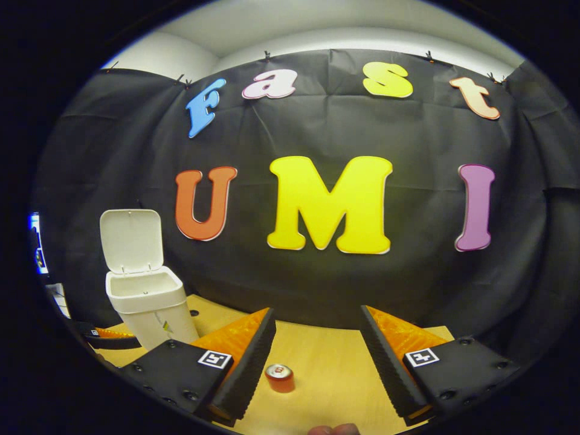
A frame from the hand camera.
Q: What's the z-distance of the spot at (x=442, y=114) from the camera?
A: approx. 43.7 cm
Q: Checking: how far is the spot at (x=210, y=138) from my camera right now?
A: approx. 71.1 cm
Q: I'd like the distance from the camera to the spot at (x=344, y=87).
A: approx. 56.1 cm
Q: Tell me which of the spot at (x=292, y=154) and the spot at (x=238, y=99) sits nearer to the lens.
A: the spot at (x=292, y=154)
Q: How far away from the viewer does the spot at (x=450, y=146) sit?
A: approx. 42.6 cm
